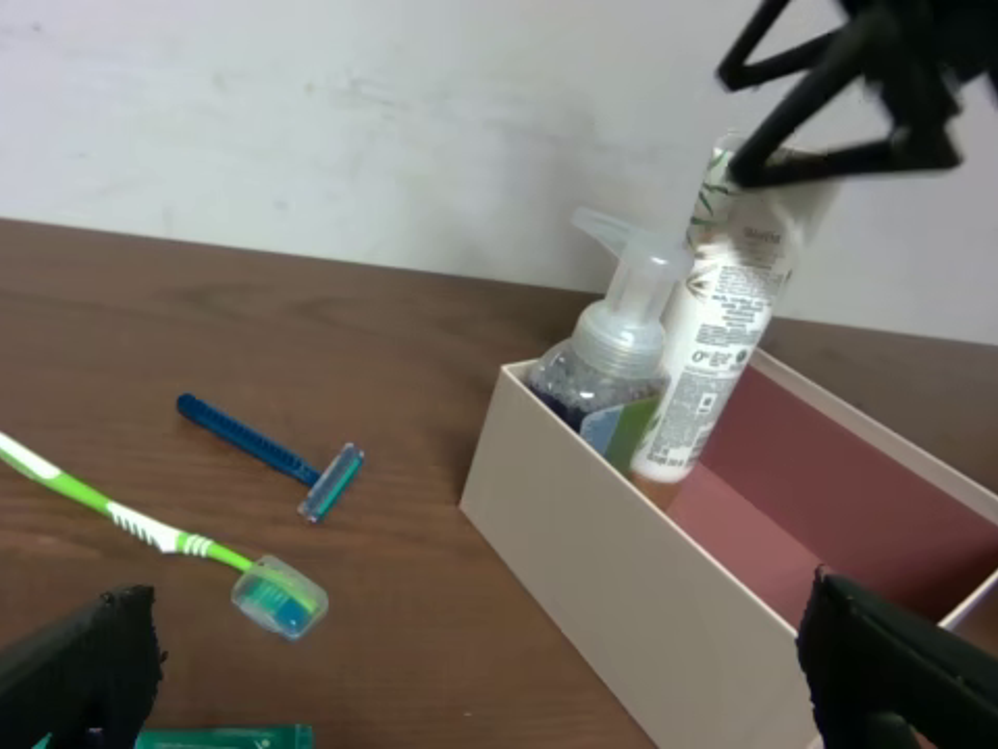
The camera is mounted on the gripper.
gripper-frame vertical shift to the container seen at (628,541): Down by 11 cm
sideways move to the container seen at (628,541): Right by 7 cm
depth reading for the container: 27 cm
